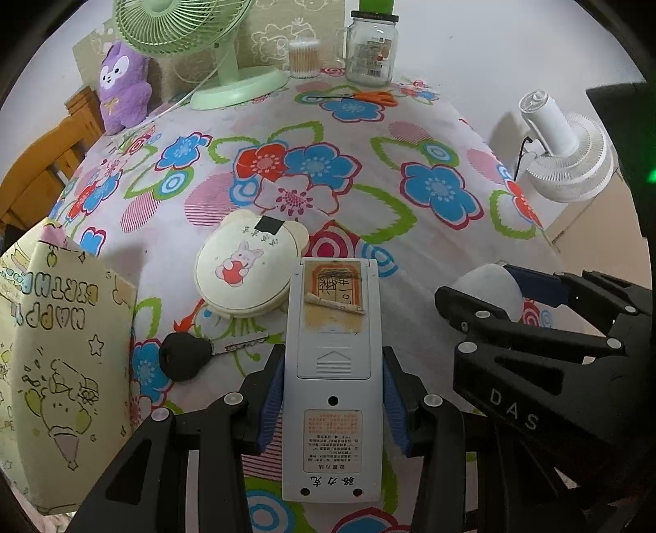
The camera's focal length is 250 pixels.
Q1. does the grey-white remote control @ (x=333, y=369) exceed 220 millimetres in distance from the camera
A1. no

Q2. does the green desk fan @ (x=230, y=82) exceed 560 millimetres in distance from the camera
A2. no

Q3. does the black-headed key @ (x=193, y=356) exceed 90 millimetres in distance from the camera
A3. yes

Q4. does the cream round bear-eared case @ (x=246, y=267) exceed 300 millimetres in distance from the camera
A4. no

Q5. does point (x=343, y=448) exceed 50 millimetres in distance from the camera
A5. yes

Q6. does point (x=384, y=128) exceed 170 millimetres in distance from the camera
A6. yes

